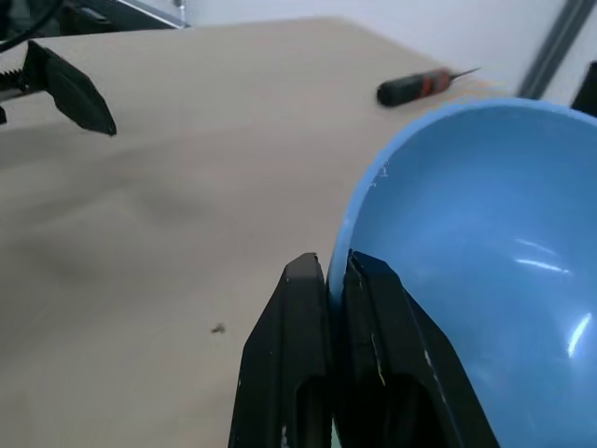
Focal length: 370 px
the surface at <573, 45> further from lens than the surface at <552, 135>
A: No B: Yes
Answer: B
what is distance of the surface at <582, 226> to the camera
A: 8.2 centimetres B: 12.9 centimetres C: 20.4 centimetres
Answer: B
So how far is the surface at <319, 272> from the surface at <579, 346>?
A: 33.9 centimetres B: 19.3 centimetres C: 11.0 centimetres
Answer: C
